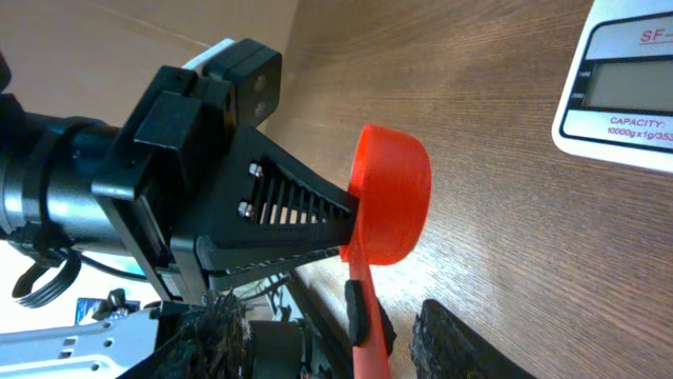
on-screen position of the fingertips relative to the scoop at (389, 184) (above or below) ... below
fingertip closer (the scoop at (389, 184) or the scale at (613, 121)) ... the scoop
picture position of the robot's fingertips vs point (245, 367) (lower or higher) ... higher
